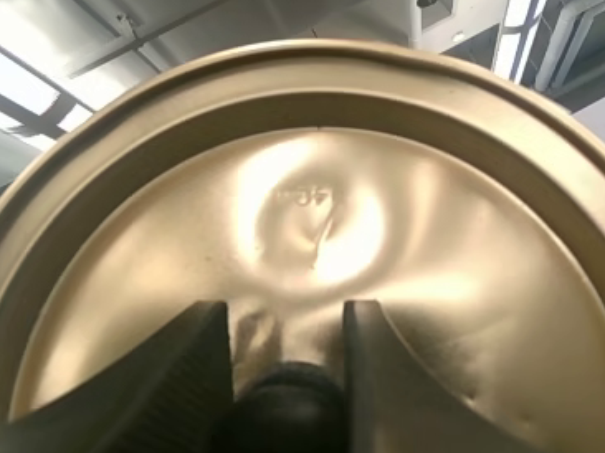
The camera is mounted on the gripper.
Seen from the camera, which is farther off, the spot at (210, 28) or the spot at (108, 139)?
the spot at (210, 28)
Seen from the camera, which is farther off, the spot at (190, 2) or the spot at (508, 412)?
the spot at (190, 2)
Seen from the camera, which is farther off, the spot at (138, 60) or the spot at (394, 227)?
the spot at (138, 60)
What distance is there between the spot at (210, 28) and the spot at (108, 139)?
216.4 cm
The spot at (394, 227) to the spot at (473, 285), how far?
2.1 cm
What's the camera's distance to the spot at (473, 285)?
13.8 cm
